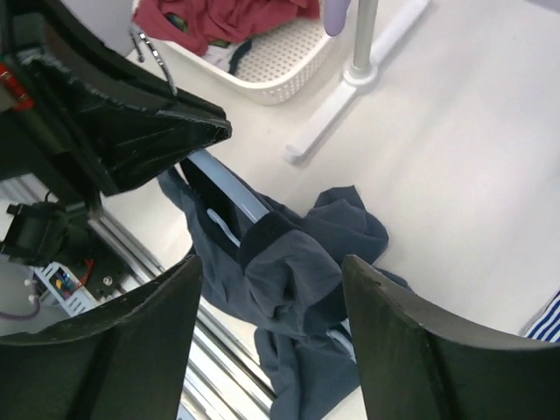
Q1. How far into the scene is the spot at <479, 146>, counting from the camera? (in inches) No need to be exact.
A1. That's 20 inches.

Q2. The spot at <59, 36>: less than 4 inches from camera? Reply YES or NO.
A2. NO

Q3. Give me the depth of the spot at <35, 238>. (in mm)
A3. I'd estimate 436 millimetres.

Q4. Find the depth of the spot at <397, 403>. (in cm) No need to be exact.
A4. 8 centimetres.

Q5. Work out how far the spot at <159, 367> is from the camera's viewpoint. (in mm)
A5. Approximately 95 millimetres.

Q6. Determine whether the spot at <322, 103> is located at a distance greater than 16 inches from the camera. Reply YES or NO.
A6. YES

